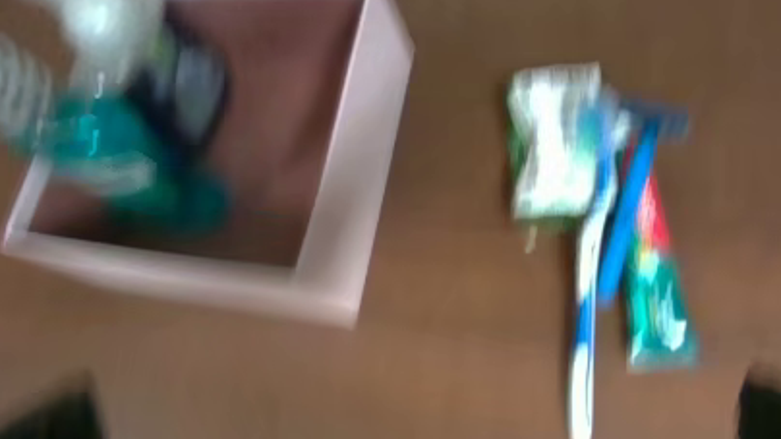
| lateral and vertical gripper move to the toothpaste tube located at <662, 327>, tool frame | 13.3 centimeters to the right, 13.3 centimeters down |
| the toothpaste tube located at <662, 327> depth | 32.6 centimeters |
